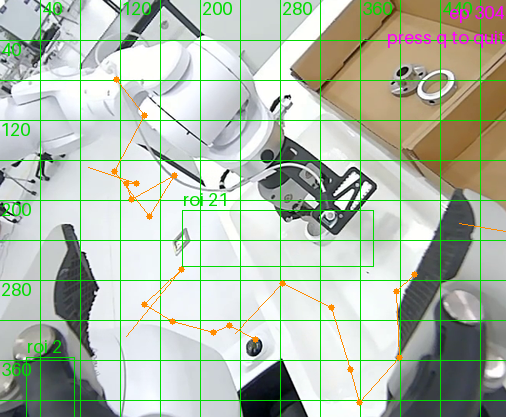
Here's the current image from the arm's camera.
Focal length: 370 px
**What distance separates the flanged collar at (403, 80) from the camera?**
52.0 cm

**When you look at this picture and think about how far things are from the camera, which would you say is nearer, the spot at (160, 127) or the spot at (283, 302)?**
the spot at (160, 127)

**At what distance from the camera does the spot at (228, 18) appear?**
100.0 cm

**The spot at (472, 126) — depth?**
41.0 cm

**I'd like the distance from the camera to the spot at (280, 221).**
59.0 cm

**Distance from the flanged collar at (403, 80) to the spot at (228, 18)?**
65.3 cm

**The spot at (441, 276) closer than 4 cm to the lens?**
no

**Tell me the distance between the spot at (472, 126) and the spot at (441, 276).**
40.3 cm

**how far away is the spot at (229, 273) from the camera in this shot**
173.4 cm

